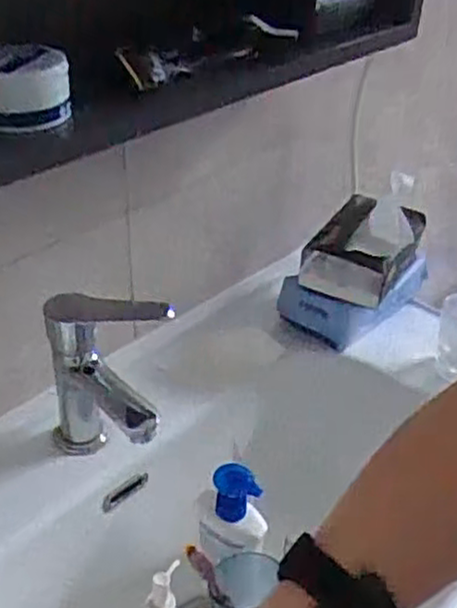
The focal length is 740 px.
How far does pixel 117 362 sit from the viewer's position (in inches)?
31.17

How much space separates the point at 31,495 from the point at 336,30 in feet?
1.786

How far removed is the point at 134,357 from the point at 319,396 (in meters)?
0.209

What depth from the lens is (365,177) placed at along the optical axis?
1.313 metres

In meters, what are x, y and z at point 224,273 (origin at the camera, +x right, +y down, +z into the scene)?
(-0.006, -0.040, 0.990)

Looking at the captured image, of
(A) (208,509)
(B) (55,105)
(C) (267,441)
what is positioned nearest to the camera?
(B) (55,105)

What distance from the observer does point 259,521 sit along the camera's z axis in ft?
2.306

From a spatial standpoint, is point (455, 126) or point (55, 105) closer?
point (55, 105)

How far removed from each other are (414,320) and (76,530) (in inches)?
18.53

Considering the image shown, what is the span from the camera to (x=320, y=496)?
0.782 m

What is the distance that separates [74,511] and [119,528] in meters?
0.052

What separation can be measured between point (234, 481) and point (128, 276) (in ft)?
0.840

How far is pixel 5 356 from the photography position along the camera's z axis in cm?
74.1

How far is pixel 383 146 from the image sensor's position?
4.067 feet

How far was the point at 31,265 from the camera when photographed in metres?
0.693

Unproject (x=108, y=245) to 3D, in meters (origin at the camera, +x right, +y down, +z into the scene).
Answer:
(-0.121, -0.058, 0.752)

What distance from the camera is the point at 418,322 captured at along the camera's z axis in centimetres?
90.2

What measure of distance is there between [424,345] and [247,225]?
26.5cm

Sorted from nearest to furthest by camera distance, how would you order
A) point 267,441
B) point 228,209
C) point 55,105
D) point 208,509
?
point 55,105 → point 208,509 → point 267,441 → point 228,209

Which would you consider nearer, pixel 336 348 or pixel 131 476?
pixel 131 476

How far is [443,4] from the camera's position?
3.262ft

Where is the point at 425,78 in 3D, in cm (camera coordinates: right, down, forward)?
(28.7, -32.8, 111.9)
